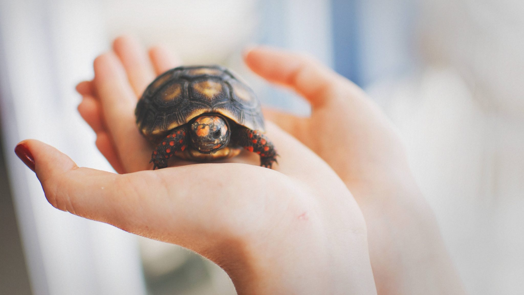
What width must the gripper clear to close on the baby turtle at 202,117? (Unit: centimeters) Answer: Around 4.8 centimetres, I'd say.
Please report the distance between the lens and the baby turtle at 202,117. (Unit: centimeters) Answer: It's roughly 12.8 centimetres from the lens.
